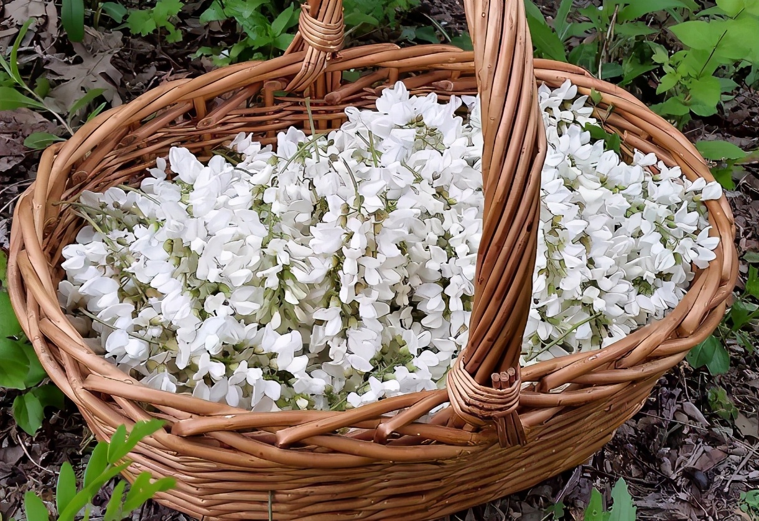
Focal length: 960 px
Would you say the twig on ground at pixel <30, 456> lies more than 100 cm from where the camera is?
=> nope
Would you say the green leaf at pixel <15, 53> lies more than 30 cm from where the camera is?
=> yep
Would you say the pile of white flowers lies more than 40 cm from where the camera is?
=> yep
Would you say the dried brown leaf at pixel <86, 71> lies more than 100 cm from where the camera is?
=> nope
Would you say the point at <662, 341> lies more than 40 cm from where the camera is?
=> yep
Would you say the point at <242, 426> lies more than 25 cm from where the camera is?
=> yep
